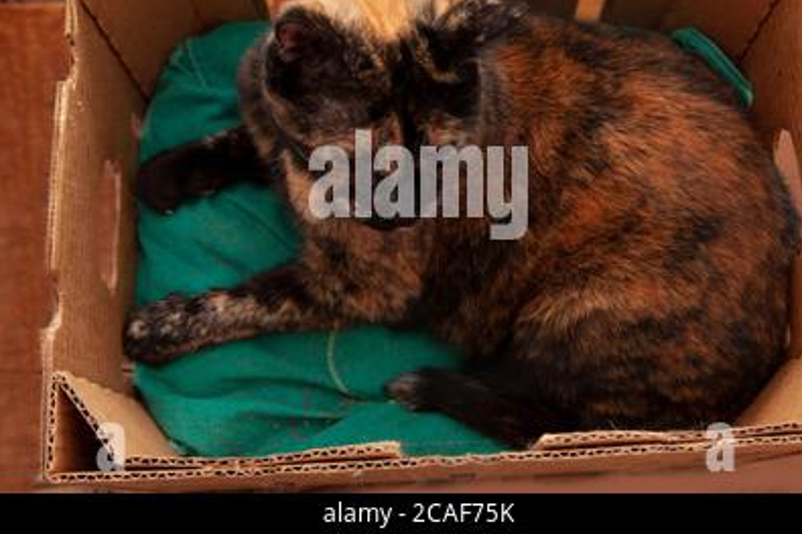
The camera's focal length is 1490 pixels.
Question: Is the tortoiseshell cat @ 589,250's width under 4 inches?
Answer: No.

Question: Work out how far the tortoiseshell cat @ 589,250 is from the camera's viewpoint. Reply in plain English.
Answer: Looks like 32.4 inches.

